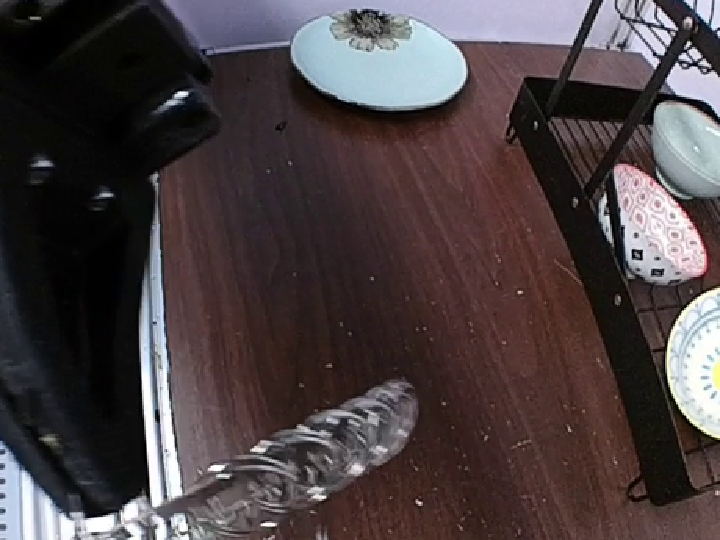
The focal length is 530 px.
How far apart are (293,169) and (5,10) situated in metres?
0.405

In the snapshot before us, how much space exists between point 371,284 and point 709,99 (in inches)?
22.63

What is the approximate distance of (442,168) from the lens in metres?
0.501

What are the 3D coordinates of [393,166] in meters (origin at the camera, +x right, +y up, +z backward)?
(0.032, 0.097, -0.494)

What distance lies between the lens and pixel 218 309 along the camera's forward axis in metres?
0.393

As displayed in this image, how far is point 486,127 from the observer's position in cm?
54.4

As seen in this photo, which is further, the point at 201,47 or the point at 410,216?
the point at 201,47

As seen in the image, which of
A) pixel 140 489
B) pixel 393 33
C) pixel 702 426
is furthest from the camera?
pixel 393 33

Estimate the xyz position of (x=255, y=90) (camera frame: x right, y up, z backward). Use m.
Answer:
(-0.108, 0.193, -0.538)

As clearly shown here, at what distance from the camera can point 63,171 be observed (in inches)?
3.55

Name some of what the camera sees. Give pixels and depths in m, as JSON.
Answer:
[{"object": "black dish rack", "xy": [645, 393], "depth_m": 0.342}, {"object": "pale blue plate", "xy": [381, 61], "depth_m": 0.574}]

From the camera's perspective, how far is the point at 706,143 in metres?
0.485

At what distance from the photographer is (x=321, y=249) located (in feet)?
1.422

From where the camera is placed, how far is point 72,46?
8.7 centimetres

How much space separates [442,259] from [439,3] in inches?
16.12

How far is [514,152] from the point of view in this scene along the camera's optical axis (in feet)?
1.729

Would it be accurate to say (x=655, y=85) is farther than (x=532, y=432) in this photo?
No

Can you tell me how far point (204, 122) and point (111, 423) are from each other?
7.3cm
